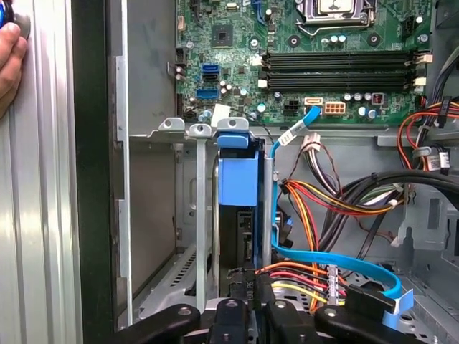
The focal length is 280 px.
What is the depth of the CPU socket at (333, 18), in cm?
26.4
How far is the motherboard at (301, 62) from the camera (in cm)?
26.5
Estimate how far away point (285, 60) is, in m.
0.28
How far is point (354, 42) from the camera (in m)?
0.27
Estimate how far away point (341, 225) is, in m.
0.25
